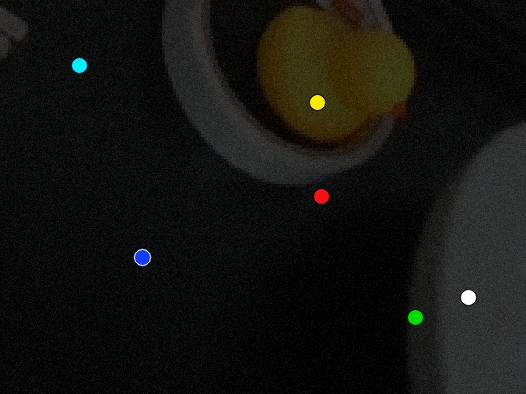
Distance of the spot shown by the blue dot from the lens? 0.333 m
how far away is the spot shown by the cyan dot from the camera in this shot 0.341 m
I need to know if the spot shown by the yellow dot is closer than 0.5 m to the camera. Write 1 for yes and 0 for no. 1
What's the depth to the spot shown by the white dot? 0.403 m
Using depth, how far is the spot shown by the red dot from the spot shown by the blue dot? 0.084 m
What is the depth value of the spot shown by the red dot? 0.387 m
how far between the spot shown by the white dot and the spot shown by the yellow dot 0.102 m
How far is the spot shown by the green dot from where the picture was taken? 0.359 m
